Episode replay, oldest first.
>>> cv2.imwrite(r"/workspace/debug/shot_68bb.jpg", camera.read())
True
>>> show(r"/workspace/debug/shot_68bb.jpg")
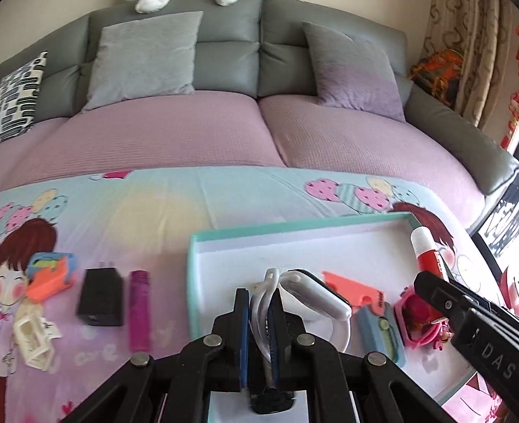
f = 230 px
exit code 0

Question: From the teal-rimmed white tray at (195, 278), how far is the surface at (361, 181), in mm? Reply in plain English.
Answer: The surface at (361, 181) lies at a distance from the teal-rimmed white tray at (195, 278) of about 315 millimetres.

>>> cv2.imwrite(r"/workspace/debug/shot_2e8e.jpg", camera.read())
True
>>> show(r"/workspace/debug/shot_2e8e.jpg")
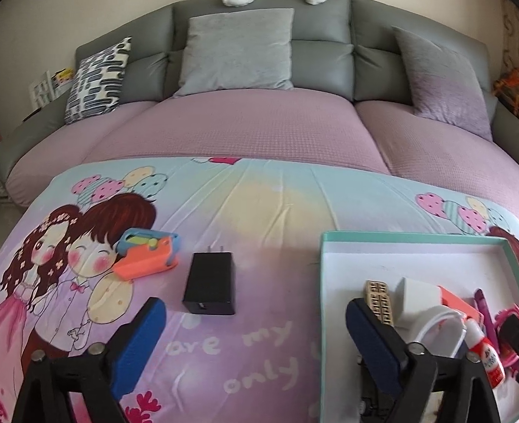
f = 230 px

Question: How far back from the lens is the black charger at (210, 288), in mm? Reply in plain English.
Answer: The black charger at (210, 288) has a depth from the camera of 179 millimetres.

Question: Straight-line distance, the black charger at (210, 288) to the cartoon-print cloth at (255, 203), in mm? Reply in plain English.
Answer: Measured in 3D, the distance from the black charger at (210, 288) to the cartoon-print cloth at (255, 203) is 130 millimetres.

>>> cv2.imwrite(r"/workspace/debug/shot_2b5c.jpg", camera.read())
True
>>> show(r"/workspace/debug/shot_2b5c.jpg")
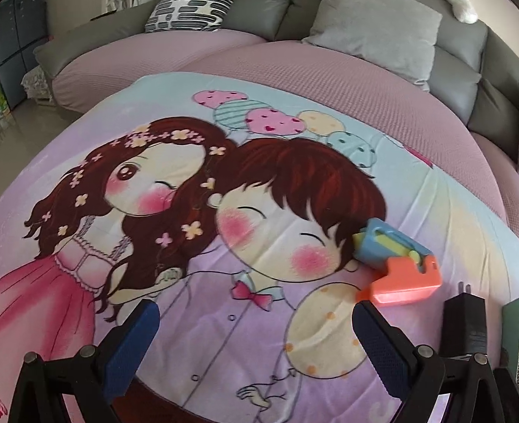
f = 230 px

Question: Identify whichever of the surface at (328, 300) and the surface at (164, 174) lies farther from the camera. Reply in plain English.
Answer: Comparing how far the surface at (328, 300) and the surface at (164, 174) are from the camera, the farther is the surface at (164, 174).

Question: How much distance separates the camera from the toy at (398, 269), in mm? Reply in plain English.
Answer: The estimated depth of the toy at (398, 269) from the camera is 130 millimetres.

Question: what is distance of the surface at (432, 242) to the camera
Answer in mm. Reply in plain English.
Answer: Looking through the camera, the surface at (432, 242) is about 167 millimetres away.

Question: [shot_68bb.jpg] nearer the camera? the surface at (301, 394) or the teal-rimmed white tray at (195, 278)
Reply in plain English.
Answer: Of the surface at (301, 394) and the teal-rimmed white tray at (195, 278), the shallower in depth is the surface at (301, 394).

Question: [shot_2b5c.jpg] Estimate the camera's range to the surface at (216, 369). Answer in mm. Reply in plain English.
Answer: The surface at (216, 369) has a depth from the camera of 105 millimetres.

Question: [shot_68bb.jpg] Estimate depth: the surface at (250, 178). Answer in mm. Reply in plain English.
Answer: From the look of it, the surface at (250, 178) is 342 millimetres from the camera.

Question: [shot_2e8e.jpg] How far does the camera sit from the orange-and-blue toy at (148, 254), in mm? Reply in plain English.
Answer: Relative to the camera, the orange-and-blue toy at (148, 254) sits at a depth of 211 millimetres.

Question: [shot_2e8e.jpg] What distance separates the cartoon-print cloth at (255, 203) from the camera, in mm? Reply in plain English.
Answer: The distance from the camera to the cartoon-print cloth at (255, 203) is 282 millimetres.

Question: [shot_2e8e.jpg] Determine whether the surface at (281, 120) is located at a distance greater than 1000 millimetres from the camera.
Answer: No

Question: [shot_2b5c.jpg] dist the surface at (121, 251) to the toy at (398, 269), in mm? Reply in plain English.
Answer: Measured in 3D, the distance from the surface at (121, 251) to the toy at (398, 269) is 186 millimetres.

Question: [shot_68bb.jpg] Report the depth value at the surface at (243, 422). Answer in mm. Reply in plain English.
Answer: The estimated depth of the surface at (243, 422) from the camera is 121 millimetres.

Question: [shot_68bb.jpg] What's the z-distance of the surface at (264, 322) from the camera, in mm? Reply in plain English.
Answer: The camera sees the surface at (264, 322) at a depth of 99 millimetres.

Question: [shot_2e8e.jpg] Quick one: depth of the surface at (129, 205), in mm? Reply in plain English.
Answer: The surface at (129, 205) lies at roughly 291 millimetres from the camera.

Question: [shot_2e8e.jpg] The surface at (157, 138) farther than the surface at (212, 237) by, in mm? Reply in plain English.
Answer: Subtracting the depth of the surface at (212, 237) from that of the surface at (157, 138) gives 230 millimetres.

